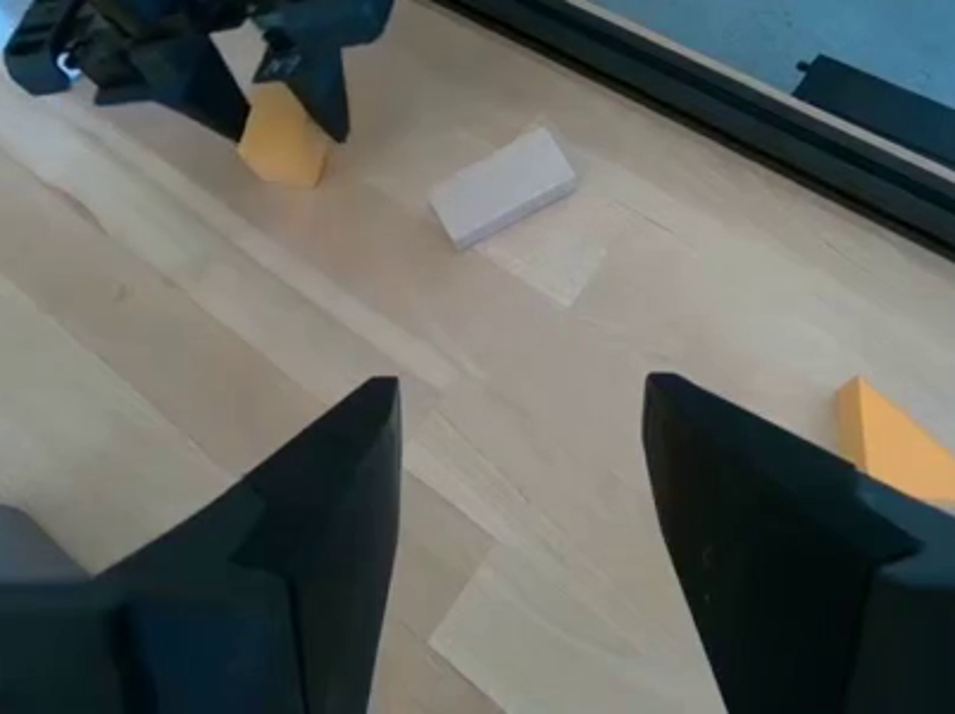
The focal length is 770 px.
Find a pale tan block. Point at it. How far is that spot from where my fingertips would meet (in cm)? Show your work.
Where the fingertips would meet: at (526, 416), depth ~ 10.9 cm
Pale tan block: at (503, 189), depth ~ 34.0 cm
Forward = object depth - fingertip depth = 34.0 - 10.9 = 23.1 cm
Right of the fingertips ~ 1.2 cm
Down from the fingertips ~ -6.1 cm
Straight-line distance = sqrt(forward**2 + right**2 + down**2) = sqrt(23.1**2 + 1.2**2 + (-6.1)**2) = 23.9 cm
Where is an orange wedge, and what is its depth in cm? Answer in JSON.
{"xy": [913, 448], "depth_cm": 27.7}
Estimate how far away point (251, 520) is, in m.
0.065
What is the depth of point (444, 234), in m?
0.351
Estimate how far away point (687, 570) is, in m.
0.091
